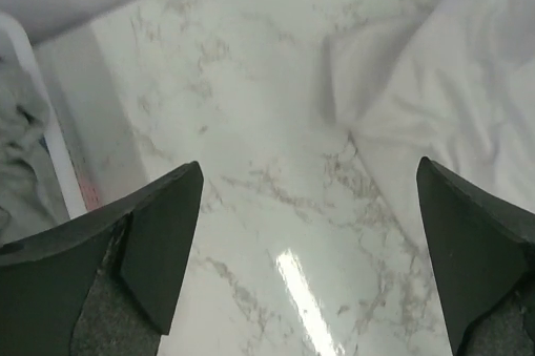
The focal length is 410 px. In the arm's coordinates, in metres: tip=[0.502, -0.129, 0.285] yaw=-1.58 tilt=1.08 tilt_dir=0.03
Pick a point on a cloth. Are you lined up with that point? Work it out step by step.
Cloth: pixel (17, 203)
Going straight down, the gripper lands at: (331, 189)
Error right in the image ~ -0.239 m
Error up in the image ~ -0.013 m
Image right, in the arm's axes = (cos(yaw), sin(yaw)) = (cos(-1.58), sin(-1.58)) = (-0.009, -1.000)
Image up, in the arm's axes = (-sin(yaw), cos(yaw)) = (1.000, -0.009)
Move = error right * image right + error up * image up = -0.239 * (-0.009, -1.000) + (-0.013) * (1.000, -0.009) = (-0.011, 0.239) m
Target = tip + move = (0.502, -0.129) + (-0.011, 0.239) = (0.491, 0.110) m
Distance to move = sqrt((-0.011)**2 + 0.239**2) = 0.239 m
Lined up (within 0.02 m)? 0.239 >= 0.02, so no
